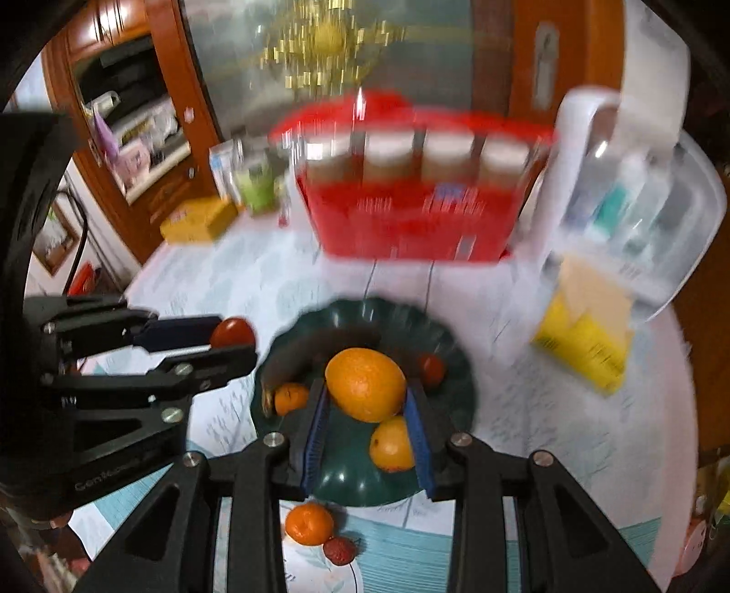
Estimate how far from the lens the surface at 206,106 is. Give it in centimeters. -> 40.3 centimeters
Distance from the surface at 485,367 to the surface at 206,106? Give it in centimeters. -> 71.4 centimeters
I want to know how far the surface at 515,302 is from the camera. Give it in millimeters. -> 343 millimeters
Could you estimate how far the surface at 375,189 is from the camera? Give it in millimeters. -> 288 millimeters
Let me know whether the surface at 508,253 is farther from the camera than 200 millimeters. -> Yes
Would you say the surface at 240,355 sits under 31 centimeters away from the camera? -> Yes
